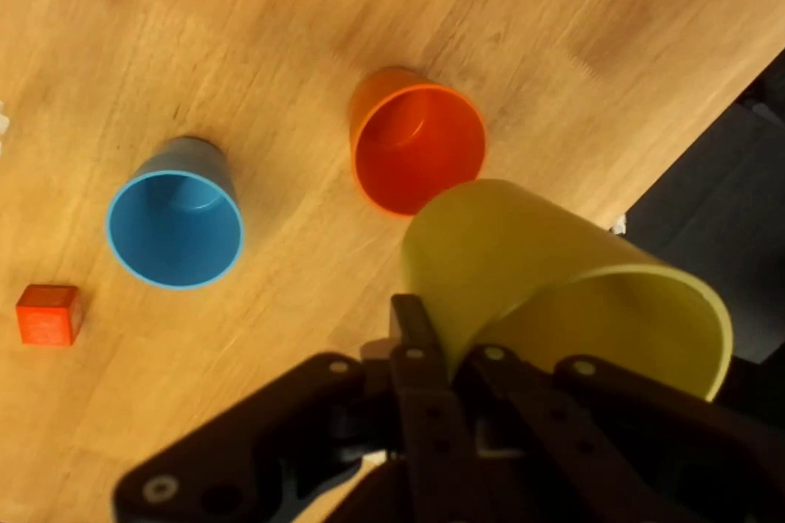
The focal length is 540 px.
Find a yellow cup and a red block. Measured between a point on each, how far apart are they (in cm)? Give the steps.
Yellow cup: at (511, 243), depth ≈ 14.9 cm
Red block: at (49, 316), depth ≈ 39.8 cm
Gap across the image ≈ 25.6 cm
Depth gap = 39.8 − 14.9 = 24.9 cm
Distance = √(gap across the image² + depth gap²) = √(25.6² + 24.9²) = 35.7 cm
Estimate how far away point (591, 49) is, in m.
0.36
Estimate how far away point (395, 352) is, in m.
0.13
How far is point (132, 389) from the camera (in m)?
0.48
